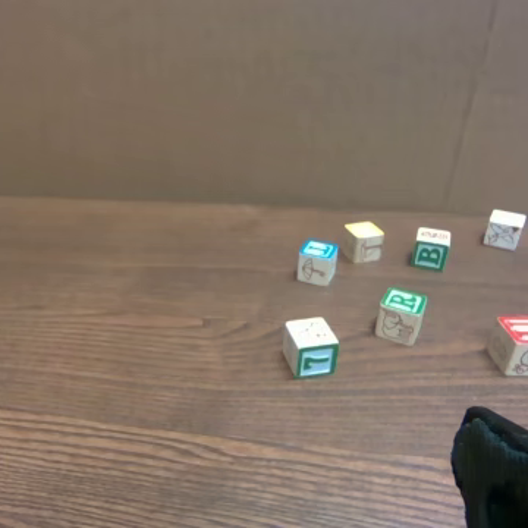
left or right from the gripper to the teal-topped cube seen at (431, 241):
right
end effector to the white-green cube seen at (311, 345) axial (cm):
20.3
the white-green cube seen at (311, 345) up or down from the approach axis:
down
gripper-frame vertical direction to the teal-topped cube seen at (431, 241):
down
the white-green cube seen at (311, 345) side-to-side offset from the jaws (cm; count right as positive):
7.8
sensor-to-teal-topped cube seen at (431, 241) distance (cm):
45.9
